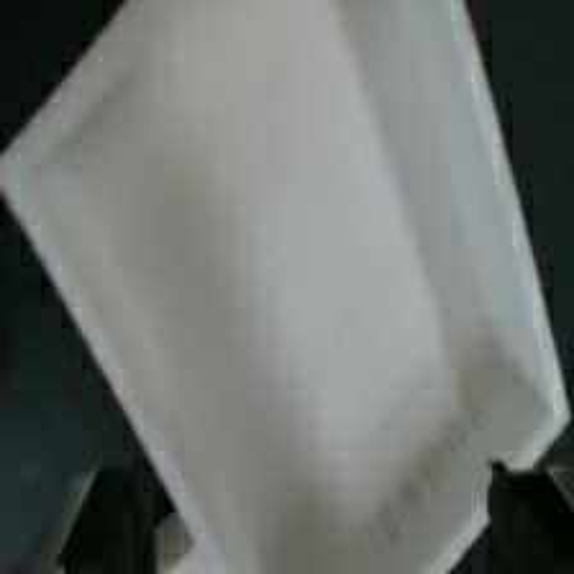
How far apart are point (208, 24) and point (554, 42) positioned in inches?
7.99

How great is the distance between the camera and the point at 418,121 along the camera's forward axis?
7.63 inches

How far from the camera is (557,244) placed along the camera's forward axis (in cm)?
26.0

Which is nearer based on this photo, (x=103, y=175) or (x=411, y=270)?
(x=103, y=175)

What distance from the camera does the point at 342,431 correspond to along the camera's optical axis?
0.678 feet

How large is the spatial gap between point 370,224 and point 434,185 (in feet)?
0.114

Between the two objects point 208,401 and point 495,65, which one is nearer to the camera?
point 208,401

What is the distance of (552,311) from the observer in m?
0.266

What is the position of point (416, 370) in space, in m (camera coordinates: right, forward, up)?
(0.065, 0.212, -0.026)

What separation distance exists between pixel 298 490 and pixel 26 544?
0.470 ft

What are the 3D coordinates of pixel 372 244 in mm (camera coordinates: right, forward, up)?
(40, 197, 10)

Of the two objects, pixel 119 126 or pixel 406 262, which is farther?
pixel 406 262

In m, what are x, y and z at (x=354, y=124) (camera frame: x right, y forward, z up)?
(0.029, 0.187, 0.041)

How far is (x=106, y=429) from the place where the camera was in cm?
21.2

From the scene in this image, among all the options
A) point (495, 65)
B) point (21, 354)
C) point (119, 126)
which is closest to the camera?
point (119, 126)

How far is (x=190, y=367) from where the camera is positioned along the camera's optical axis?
185 millimetres

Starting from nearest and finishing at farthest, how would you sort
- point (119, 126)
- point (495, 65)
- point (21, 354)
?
1. point (119, 126)
2. point (21, 354)
3. point (495, 65)

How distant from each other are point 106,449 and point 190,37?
0.129 metres

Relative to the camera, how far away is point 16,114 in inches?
7.19

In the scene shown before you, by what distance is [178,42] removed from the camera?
16.7 cm

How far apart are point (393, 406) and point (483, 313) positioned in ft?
0.178

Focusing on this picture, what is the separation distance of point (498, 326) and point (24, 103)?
23.7cm

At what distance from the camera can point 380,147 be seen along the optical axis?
0.192 m
